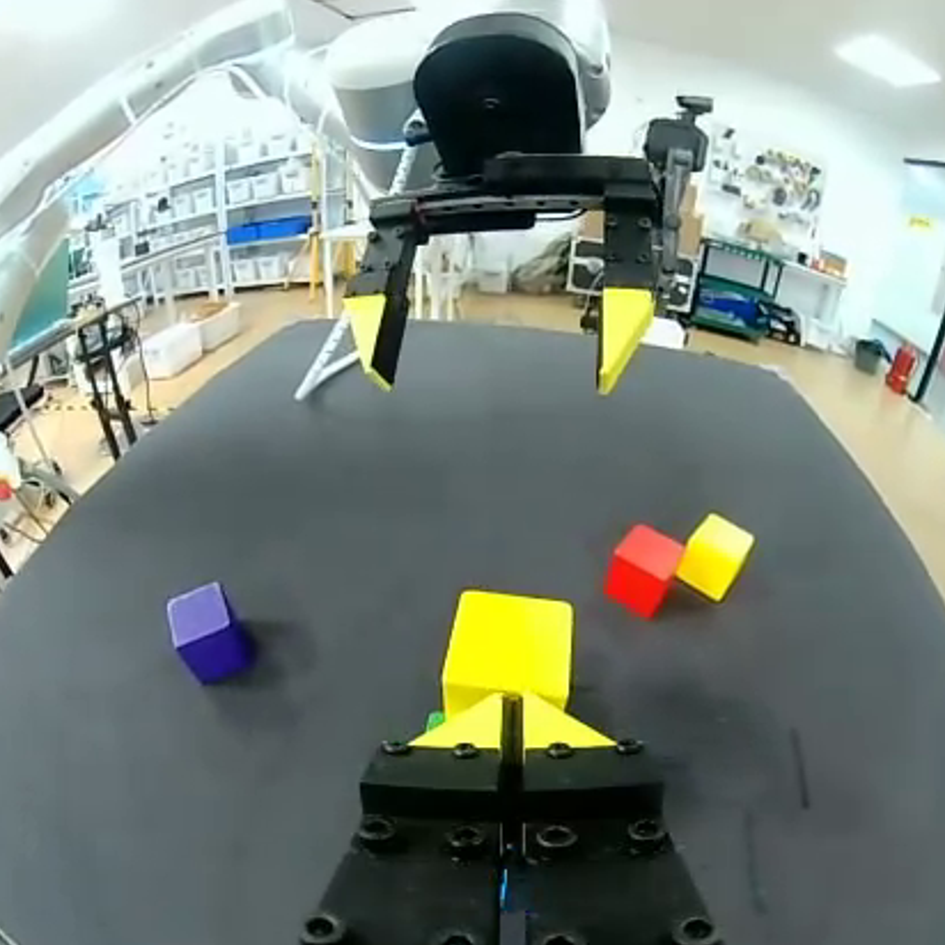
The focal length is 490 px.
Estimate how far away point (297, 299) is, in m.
3.328
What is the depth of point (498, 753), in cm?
7.9
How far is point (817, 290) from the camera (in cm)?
352.6
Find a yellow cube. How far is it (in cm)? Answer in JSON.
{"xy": [716, 549], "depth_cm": 24.6}
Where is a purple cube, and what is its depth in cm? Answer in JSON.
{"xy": [207, 631], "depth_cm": 17.0}
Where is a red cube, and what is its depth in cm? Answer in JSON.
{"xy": [645, 560], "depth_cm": 23.5}
